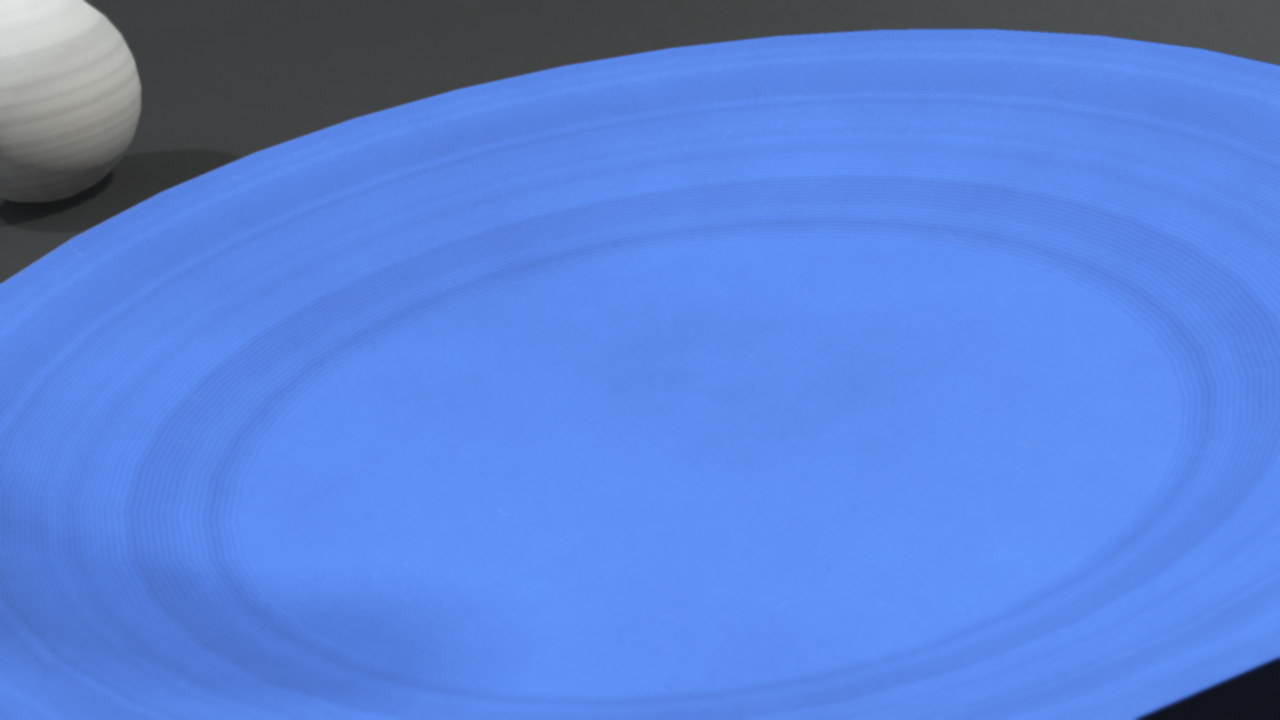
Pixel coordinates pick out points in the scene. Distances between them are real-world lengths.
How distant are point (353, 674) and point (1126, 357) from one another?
0.117 metres

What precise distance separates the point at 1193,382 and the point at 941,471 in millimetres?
38

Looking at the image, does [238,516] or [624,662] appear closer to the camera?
[624,662]

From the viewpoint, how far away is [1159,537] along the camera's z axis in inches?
9.95

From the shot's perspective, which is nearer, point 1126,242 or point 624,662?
point 624,662

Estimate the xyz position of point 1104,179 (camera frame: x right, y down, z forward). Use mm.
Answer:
(73, -28, 341)

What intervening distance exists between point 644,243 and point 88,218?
128 millimetres

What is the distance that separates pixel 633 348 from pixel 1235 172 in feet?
0.309

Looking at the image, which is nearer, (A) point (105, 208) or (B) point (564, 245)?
(B) point (564, 245)

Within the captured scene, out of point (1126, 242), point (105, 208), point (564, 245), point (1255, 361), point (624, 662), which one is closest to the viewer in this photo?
point (624, 662)

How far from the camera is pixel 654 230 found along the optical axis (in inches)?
14.30

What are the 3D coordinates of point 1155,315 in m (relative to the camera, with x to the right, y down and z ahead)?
(0.073, -0.006, 0.309)

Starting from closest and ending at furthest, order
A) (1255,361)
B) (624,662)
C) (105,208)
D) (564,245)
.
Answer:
(624,662), (1255,361), (564,245), (105,208)

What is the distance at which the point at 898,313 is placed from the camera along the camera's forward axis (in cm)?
32.4

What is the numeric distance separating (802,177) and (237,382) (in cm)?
10.2

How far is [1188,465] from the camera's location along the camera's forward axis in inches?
10.62

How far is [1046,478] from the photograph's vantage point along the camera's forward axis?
0.899 feet

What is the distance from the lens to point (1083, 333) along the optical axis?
1.015 ft

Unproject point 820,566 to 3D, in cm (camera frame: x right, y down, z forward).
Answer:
(2.2, 2.5, 26.3)

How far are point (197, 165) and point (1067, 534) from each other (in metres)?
0.242

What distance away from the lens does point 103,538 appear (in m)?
0.283

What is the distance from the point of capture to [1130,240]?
32.7cm

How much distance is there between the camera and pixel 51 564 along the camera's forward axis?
0.892 feet
